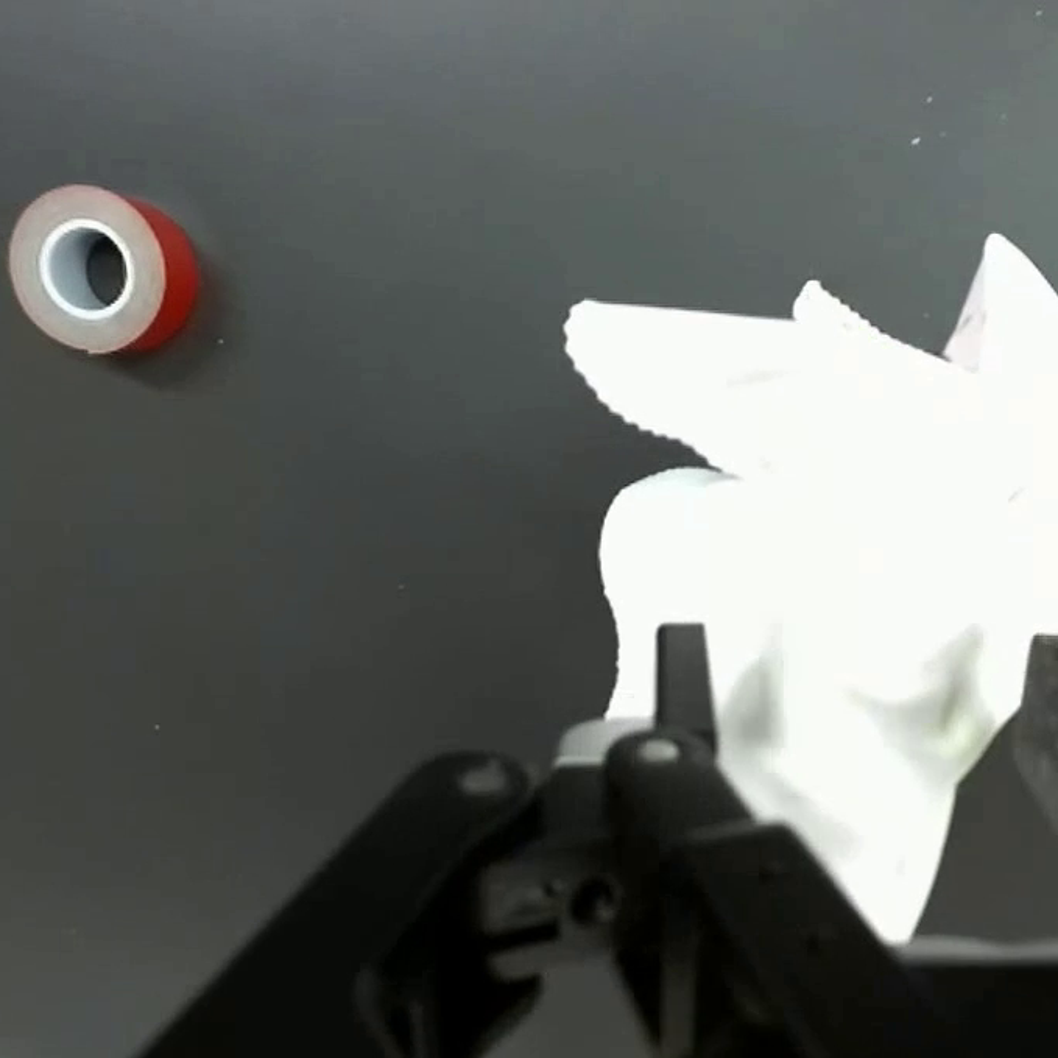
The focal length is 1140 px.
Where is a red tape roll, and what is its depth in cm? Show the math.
Position in the image: (80, 220)
Endpoints: (77, 347), (125, 197)
Apparent size = √((125 - 77)² + (347 - 197)²) = 157 px
Physical size ≈ 5.1 cm
Depth = focal length × physical size / apparent size = 1140 × 5.1 / 157 = 37.0 cm
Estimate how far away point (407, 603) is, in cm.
41.6
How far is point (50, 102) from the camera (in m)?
0.385
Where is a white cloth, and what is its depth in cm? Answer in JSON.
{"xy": [912, 550], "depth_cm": 17.7}
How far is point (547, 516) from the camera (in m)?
0.405
